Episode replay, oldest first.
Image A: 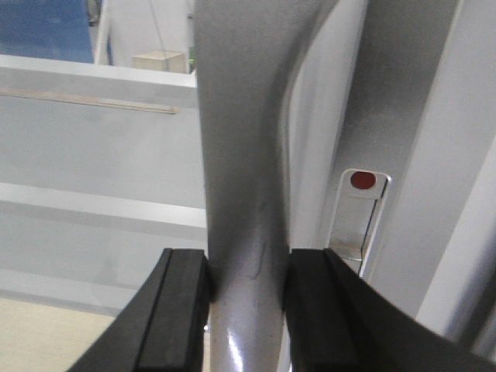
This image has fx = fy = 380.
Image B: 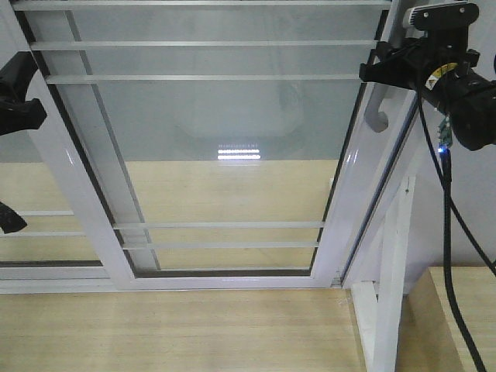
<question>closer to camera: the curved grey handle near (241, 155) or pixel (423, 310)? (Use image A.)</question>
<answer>The curved grey handle near (241, 155).</answer>
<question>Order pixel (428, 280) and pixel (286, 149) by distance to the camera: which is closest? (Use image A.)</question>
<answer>Pixel (286, 149).</answer>
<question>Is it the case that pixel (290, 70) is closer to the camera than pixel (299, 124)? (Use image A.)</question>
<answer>Yep.</answer>
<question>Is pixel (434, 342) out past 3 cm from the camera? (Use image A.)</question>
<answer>Yep.</answer>
